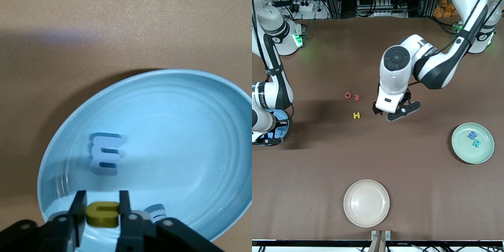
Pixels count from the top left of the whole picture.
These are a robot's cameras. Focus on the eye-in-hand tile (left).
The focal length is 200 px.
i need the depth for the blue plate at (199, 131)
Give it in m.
approx. 0.183 m
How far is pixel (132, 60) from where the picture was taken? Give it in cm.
approx. 15.1 cm
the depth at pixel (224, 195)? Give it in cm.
approx. 21.2 cm
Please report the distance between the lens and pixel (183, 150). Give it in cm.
approx. 18.8 cm
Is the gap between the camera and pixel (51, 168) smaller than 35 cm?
yes
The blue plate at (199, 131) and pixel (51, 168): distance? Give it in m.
approx. 0.128 m
